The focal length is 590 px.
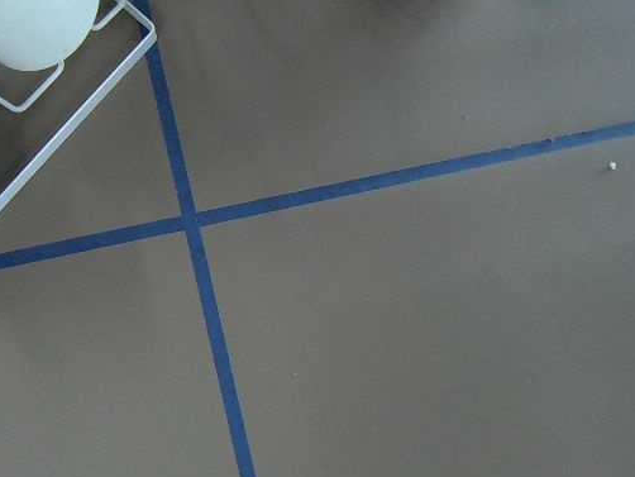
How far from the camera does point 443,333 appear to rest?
1.354 feet

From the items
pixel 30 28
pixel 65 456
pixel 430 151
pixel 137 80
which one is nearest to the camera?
pixel 30 28

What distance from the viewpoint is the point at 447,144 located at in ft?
1.412

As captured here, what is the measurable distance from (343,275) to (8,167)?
0.233 meters

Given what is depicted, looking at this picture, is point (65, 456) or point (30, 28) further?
point (65, 456)

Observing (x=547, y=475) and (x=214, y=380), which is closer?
(x=214, y=380)

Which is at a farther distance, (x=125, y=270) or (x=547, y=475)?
(x=547, y=475)

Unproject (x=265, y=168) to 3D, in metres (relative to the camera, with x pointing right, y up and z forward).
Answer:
(-0.036, 0.048, 0.408)

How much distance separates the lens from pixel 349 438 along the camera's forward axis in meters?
0.394

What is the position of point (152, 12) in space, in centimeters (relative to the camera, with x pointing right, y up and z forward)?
(-11.4, 15.6, 40.9)

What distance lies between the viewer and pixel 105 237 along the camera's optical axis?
1.265ft

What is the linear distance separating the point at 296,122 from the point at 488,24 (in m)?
0.164

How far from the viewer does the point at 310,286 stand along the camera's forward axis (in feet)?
1.321

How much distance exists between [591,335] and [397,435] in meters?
0.160

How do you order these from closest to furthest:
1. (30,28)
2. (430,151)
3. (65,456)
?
(30,28) → (65,456) → (430,151)

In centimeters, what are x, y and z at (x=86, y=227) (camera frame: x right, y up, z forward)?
(-15.2, 0.8, 38.5)

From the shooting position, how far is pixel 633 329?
434mm

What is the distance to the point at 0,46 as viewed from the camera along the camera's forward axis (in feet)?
0.948

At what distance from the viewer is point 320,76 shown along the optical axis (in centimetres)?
42.2

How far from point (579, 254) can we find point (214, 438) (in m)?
0.290

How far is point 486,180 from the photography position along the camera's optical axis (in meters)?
0.431

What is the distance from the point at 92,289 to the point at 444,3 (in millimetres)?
323

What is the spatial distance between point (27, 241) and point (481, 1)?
36.4cm
